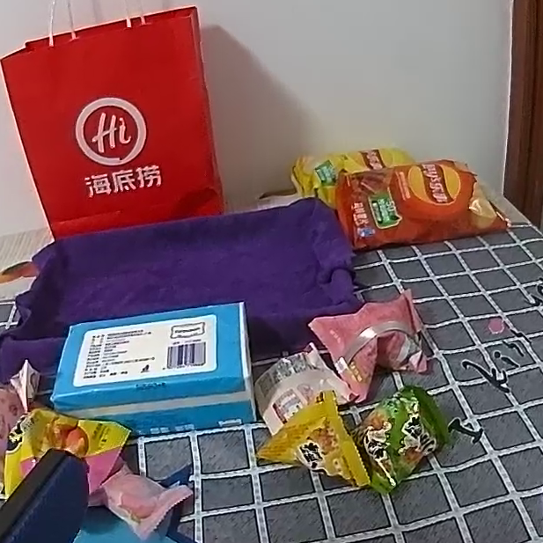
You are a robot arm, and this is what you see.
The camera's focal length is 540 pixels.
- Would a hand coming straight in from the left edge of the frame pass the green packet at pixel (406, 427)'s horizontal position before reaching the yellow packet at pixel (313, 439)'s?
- no
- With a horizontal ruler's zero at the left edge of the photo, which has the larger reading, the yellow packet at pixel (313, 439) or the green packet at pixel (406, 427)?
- the green packet
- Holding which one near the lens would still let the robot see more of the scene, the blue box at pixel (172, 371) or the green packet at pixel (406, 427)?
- the green packet
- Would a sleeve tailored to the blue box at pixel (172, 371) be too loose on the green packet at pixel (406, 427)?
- yes
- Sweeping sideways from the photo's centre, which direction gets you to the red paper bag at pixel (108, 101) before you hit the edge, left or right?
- left
